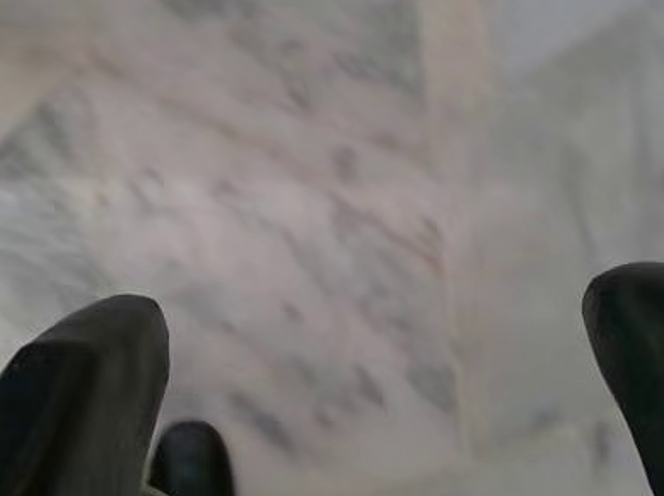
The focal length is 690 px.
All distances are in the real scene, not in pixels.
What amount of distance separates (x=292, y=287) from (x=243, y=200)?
94 mm

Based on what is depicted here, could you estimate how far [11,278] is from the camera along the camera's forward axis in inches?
23.79

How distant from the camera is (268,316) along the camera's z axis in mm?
626

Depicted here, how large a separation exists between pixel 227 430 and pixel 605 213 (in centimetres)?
41.3

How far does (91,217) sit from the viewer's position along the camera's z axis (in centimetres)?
61.9

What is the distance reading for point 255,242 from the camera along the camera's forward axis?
0.633 meters

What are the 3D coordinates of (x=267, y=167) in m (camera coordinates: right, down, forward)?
(-0.062, -0.074, 0.642)

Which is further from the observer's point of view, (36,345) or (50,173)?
(50,173)

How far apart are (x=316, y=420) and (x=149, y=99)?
0.339 m

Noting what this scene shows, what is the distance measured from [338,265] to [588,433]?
28.0 centimetres

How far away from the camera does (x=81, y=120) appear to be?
2.063ft

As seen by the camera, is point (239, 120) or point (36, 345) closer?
point (36, 345)

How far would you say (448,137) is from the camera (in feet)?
2.182

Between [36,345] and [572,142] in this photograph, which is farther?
[572,142]

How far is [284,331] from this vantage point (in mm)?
626

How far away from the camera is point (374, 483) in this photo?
2.028ft

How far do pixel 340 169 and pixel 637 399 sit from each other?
0.567 meters

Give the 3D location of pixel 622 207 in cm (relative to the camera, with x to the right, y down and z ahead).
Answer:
(27.8, -3.8, 68.1)

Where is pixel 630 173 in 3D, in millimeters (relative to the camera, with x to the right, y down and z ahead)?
(289, -72, 690)

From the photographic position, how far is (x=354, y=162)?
651 millimetres

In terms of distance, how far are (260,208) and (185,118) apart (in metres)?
0.112
